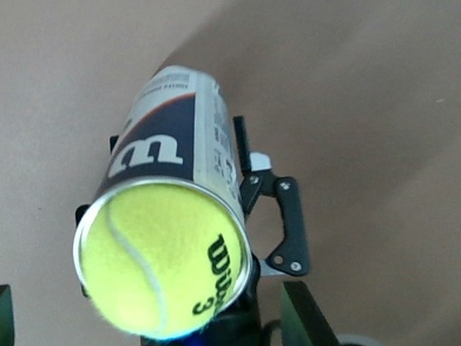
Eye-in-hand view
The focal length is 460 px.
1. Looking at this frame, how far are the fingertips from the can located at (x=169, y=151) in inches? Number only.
2.4
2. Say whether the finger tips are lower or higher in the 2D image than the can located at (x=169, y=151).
lower
